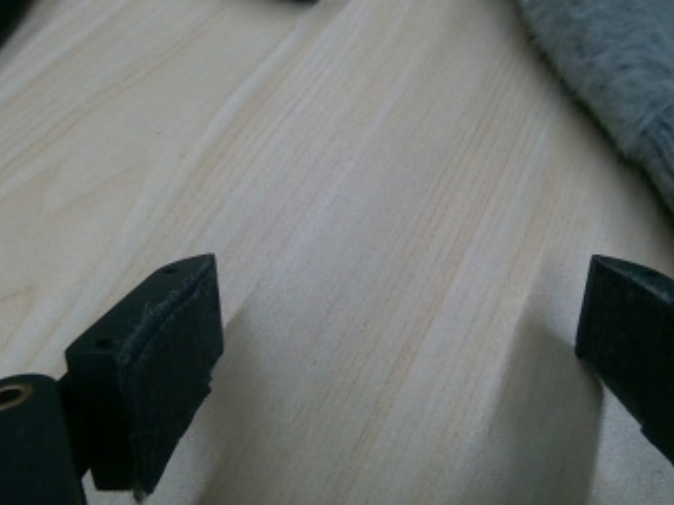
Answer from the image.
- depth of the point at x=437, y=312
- 11.0 centimetres
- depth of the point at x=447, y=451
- 9.5 centimetres
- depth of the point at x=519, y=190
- 12.5 centimetres
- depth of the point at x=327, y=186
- 12.7 centimetres
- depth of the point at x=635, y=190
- 12.4 centimetres
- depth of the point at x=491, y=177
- 12.7 centimetres
